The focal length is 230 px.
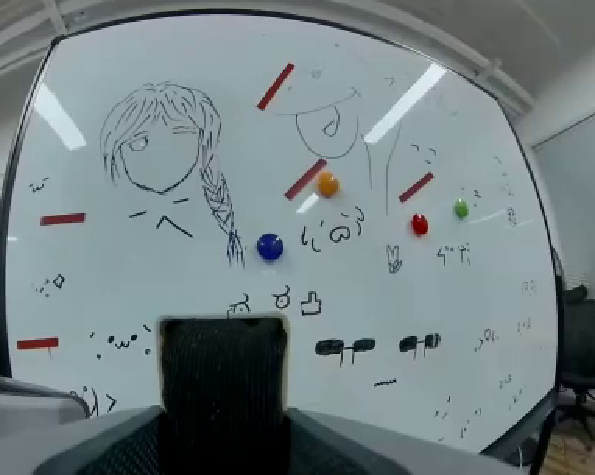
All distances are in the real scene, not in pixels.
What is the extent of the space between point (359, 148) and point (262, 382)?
350 mm

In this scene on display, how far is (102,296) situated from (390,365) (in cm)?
35.6

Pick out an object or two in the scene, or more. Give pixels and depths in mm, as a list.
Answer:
- whiteboard (190, 285): 221 mm

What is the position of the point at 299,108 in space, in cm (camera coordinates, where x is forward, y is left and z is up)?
(34.3, -1.0, 18.7)

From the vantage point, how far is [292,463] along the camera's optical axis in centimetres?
6.5

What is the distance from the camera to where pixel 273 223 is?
10.78 inches

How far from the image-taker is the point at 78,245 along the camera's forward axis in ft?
0.62

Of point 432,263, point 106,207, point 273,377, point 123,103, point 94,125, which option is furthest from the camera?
point 432,263

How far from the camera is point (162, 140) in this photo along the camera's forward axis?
0.852ft

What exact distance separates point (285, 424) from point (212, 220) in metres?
0.22

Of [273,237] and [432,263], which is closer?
[273,237]

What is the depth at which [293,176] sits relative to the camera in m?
0.30

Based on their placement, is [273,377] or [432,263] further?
[432,263]

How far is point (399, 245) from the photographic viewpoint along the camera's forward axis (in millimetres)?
330

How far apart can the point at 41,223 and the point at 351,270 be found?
0.38 metres

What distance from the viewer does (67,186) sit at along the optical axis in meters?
0.20

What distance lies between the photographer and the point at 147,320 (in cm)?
19.5

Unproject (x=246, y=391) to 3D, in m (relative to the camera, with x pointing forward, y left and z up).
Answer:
(0.068, 0.015, -0.053)
